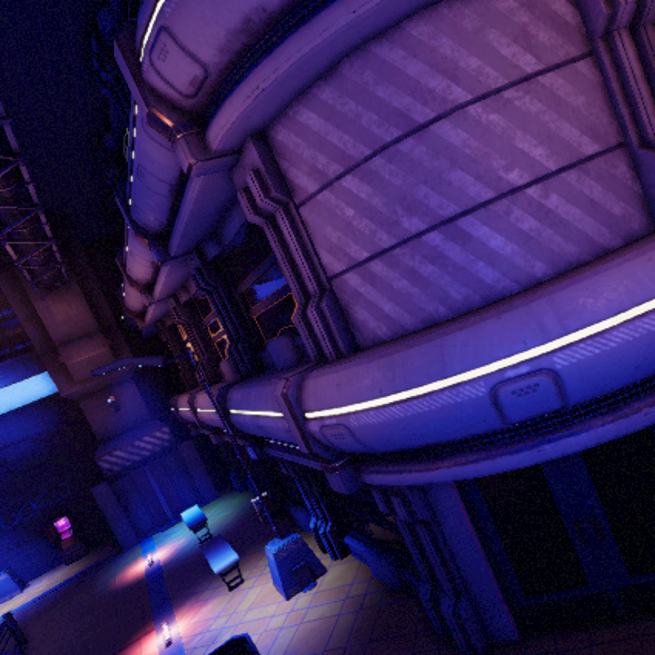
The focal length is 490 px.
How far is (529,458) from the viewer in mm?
4820

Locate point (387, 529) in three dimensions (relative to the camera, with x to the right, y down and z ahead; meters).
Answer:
(1.19, 3.89, 9.18)

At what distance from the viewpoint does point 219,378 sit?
51.6 feet

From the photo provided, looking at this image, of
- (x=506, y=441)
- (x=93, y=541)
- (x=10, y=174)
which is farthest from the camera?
(x=93, y=541)

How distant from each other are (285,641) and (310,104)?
9.10 metres

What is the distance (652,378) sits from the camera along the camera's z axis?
15.0ft

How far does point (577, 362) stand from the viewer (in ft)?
13.9

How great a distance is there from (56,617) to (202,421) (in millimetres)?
7911

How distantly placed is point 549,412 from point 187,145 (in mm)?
5278

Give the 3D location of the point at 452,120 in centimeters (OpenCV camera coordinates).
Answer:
(132, -213, 512)

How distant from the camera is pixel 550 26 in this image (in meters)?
5.05

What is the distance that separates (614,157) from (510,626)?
6222mm

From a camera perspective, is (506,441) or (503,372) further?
(506,441)

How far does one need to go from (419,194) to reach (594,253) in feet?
6.50

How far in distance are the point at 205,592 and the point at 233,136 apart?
11.5 metres

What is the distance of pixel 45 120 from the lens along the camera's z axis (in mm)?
13876

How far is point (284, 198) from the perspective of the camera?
21.1 ft

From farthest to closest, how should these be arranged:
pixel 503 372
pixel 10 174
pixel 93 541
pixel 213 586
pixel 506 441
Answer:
pixel 93 541
pixel 213 586
pixel 10 174
pixel 506 441
pixel 503 372

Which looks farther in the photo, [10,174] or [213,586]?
[213,586]

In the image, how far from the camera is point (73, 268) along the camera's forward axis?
20215 mm

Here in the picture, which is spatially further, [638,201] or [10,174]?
[10,174]

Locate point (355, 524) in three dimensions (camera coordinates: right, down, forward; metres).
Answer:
(0.67, 4.45, 10.83)

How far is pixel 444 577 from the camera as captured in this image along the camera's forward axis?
6.69 meters
